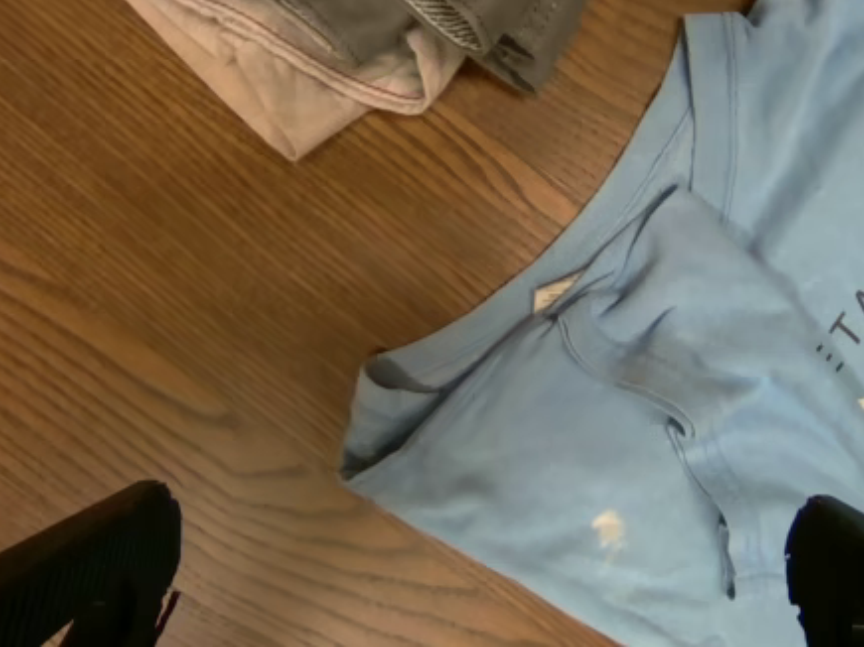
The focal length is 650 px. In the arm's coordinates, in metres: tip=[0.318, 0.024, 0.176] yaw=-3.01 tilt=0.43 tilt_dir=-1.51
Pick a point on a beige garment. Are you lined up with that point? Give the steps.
Beige garment: pixel (251, 48)
Spot straight below the gripper: (473, 358)
Offset right in the picture ≈ -0.087 m
Offset up in the picture ≈ 0.122 m
Picture right, in the arm's axes = (cos(yaw), sin(yaw)) = (cos(-3.01), sin(-3.01)) = (-0.991, -0.131)
Picture up, in the arm's axes = (-sin(yaw), cos(yaw)) = (0.131, -0.991)
Move = offset right * picture right + offset up * picture up = -0.087 * (-0.991, -0.131) + 0.122 * (0.131, -0.991) = (0.102, -0.110) m
Target = tip + move = (0.318, 0.024) + (0.102, -0.110) = (0.420, -0.086) m
Distance to move = sqrt(0.102^2 + (-0.110)^2) = 0.150 m
Lined up (within 0.02 m)? 0.150 >= 0.02, so no
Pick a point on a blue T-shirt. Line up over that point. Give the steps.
Blue T-shirt: pixel (811, 320)
Spot straight below the gripper: (473, 358)
Offset right in the picture ≈ 0.146 m
Offset up in the picture ≈ 0.017 m
Picture right, in the arm's axes = (cos(yaw), sin(yaw)) = (cos(-3.01), sin(-3.01)) = (-0.991, -0.131)
Picture up, in the arm's axes = (-sin(yaw), cos(yaw)) = (0.131, -0.991)
Move = offset right * picture right + offset up * picture up = 0.146 * (-0.991, -0.131) + 0.017 * (0.131, -0.991) = (-0.142, -0.036) m
Target = tip + move = (0.318, 0.024) + (-0.142, -0.036) = (0.176, -0.012) m
Distance to move = sqrt((-0.142)^2 + (-0.036)^2) = 0.146 m
Already lined up (within 0.02 m)? 0.146 >= 0.02, so no
